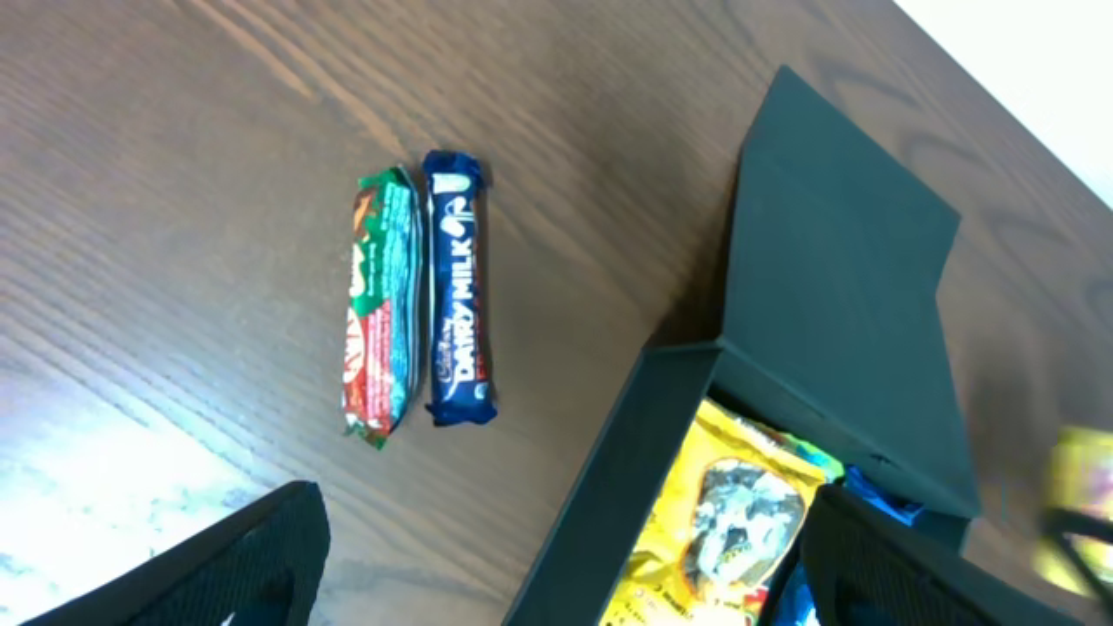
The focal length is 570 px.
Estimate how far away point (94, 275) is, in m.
0.263
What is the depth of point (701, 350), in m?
0.294
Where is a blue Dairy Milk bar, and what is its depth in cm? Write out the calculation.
Position in the image: (456, 286)
Edges: (457, 151), (462, 423)
Size in the image = √((462 - 457)² + (423 - 151)²) = 272 px
True size ≈ 14.4 cm
Distance from the camera = focal length × true size / size in the image = 570 × 14.4 / 272 = 30.2 cm
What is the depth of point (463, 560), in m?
0.306
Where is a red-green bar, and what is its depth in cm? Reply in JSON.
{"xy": [378, 305], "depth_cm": 27.5}
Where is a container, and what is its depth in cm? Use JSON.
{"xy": [835, 298], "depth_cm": 35.3}
